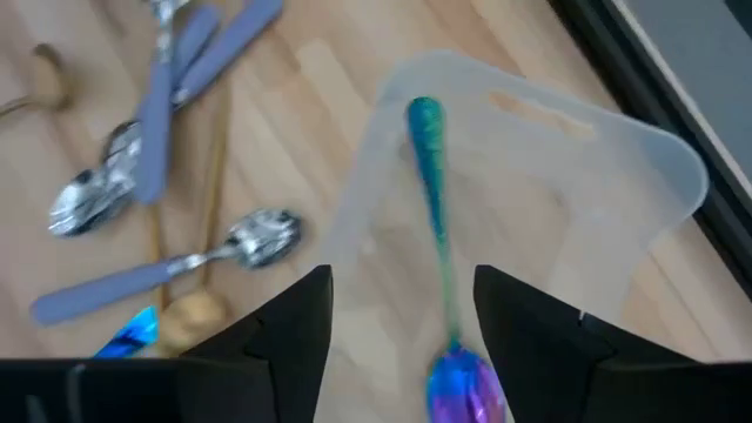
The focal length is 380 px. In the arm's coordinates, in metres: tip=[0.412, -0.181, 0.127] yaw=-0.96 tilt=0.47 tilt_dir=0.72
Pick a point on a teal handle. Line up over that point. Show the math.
Teal handle: pixel (437, 235)
Where the gripper would land: (404, 265)
Gap right in the picture ≈ 0.019 m
Gap up in the picture ≈ 0.018 m
Picture right, in the arm's axes = (cos(yaw), sin(yaw)) = (cos(-0.96), sin(-0.96)) = (0.574, -0.819)
Picture up, in the arm's axes = (-sin(yaw), cos(yaw)) = (0.819, 0.574)
Move = gap right · picture right + gap up · picture up = 0.019 · (0.574, -0.819) + 0.018 · (0.819, 0.574) = (0.026, -0.005) m
Target = tip + move = (0.412, -0.181) + (0.026, -0.005) = (0.438, -0.186) m
Length of the move = √(0.026² + (-0.005)²) = 0.026 m
Lined up before the move (within 0.02 m)? 0.026 ≥ 0.02, so no
